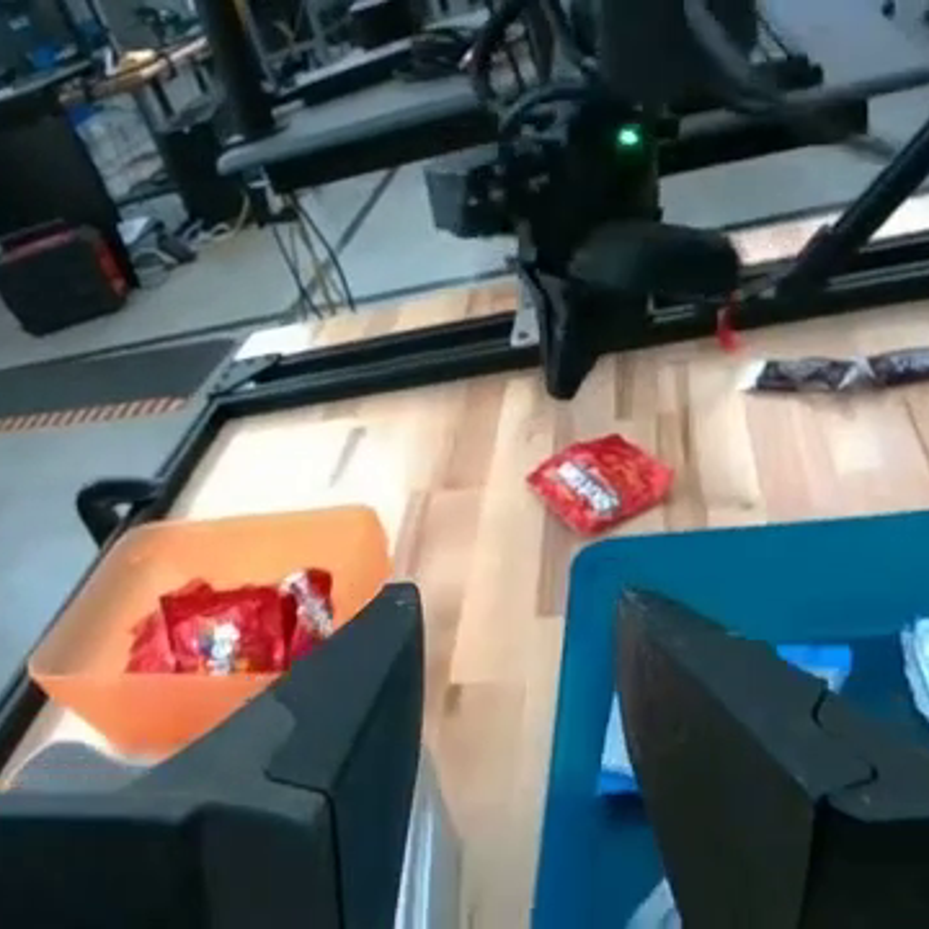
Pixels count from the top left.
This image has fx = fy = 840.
Imagine someone sliding the shiny red candy packet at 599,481 over to the blue tray at 834,579. Right or left, in the image?
Answer: Right
Does the shiny red candy packet appear to the left or to the right of the orange tray at 153,710 in the frame?
Answer: Right
I'm curious, is the shiny red candy packet wider than 30 mm? Yes or no?
Answer: Yes
On screen, must the orange tray at 153,710 move down or up to reach the shiny red candy packet?
Answer: Up
